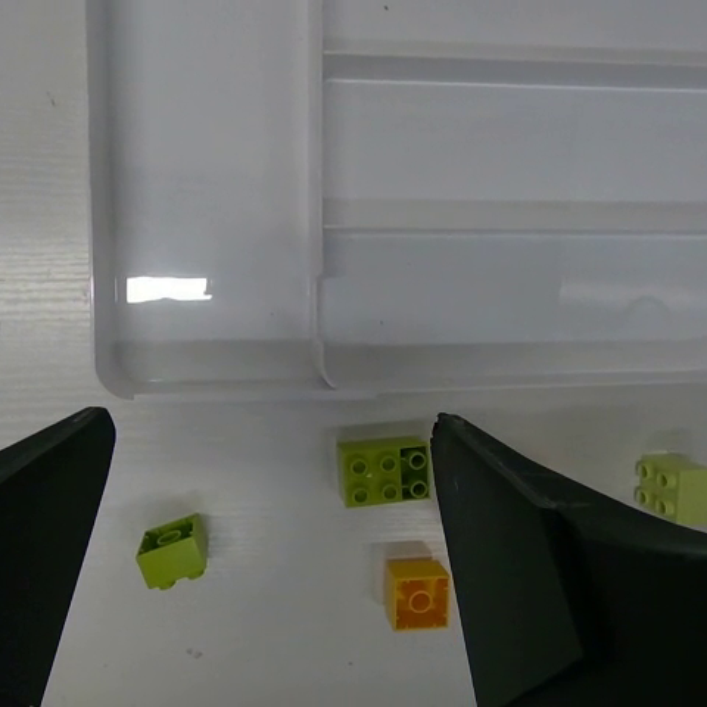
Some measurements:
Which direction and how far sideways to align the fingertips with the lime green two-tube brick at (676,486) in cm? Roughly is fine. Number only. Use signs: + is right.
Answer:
+22
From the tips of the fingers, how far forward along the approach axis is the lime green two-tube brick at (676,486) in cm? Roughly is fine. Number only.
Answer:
7
